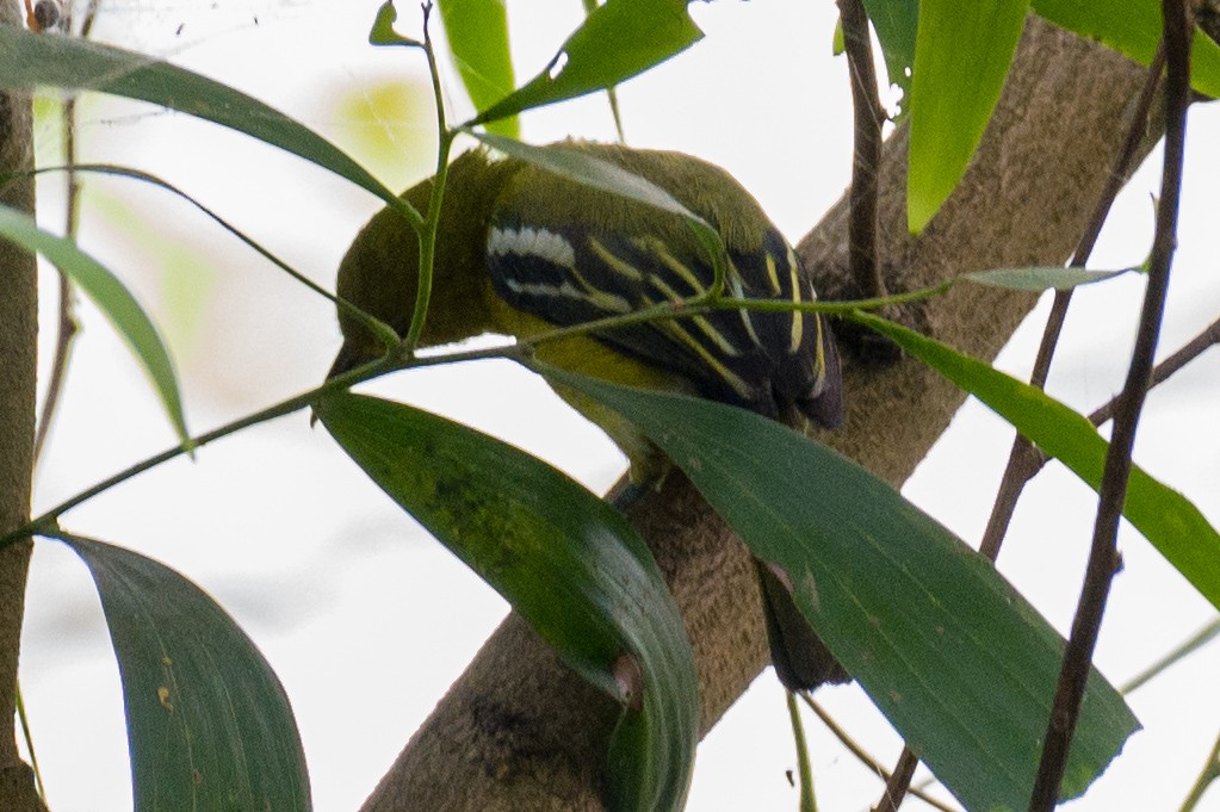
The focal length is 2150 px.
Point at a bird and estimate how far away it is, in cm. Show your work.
Pixel: (615, 272)
Edges: (410, 190), (835, 423)
Size in pixels = sqrt((835 - 410)**2 + (423 - 190)**2) = 485 px
True size ~ 9.2 cm
Distance = focal length * true size / size in pixels = 2150 * 9.2 / 485 = 40.8 cm
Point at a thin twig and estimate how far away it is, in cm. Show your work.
Pixel: (1059, 312)
Edges: (986, 553), (1162, 45)
Size in pixels = sqrt((1162 - 986)**2 + (553 - 45)**2) = 538 px
True size ~ 8.3 cm
Distance = focal length * true size / size in pixels = 2150 * 8.3 / 538 = 33.2 cm
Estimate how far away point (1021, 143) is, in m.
0.387
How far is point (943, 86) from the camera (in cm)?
28.5
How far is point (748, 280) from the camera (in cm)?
39.0
